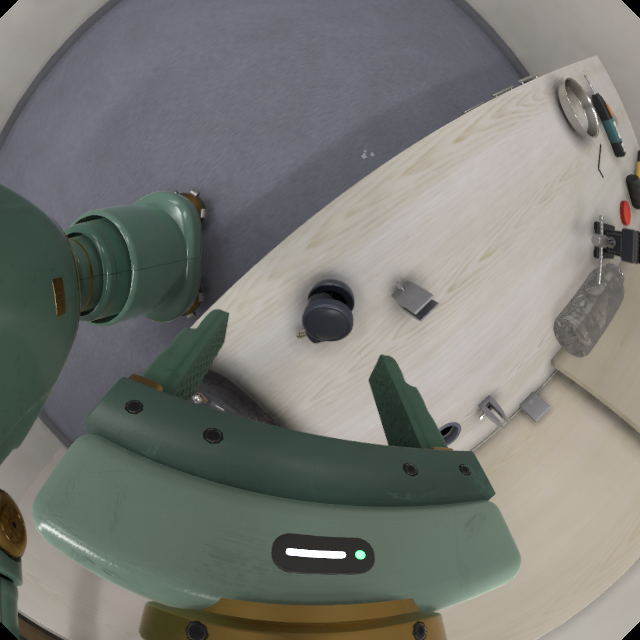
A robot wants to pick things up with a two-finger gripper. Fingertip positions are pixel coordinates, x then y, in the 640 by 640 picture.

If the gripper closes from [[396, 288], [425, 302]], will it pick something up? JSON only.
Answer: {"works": false, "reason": "blocked"}

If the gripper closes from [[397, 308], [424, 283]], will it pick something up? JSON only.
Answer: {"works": true}

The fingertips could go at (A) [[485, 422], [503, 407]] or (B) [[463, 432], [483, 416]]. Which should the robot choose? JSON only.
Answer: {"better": "A", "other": "misses"}

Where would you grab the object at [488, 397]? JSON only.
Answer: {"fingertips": [[488, 424], [501, 401]]}

